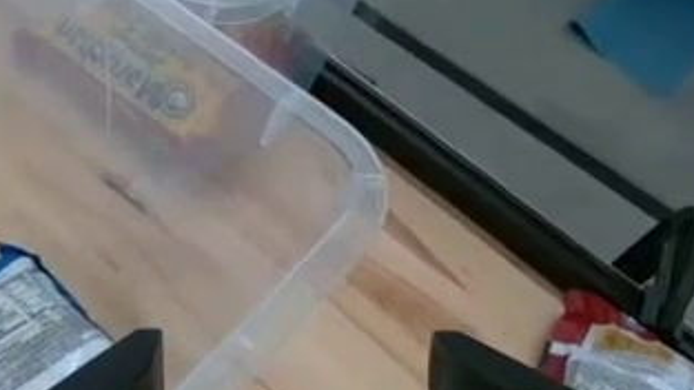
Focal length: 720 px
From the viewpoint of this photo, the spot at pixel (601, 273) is 43.1 cm away.
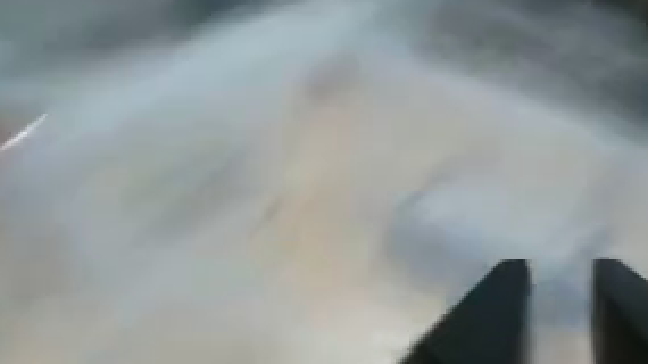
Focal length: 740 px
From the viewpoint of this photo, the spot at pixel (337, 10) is 36.3 cm away.
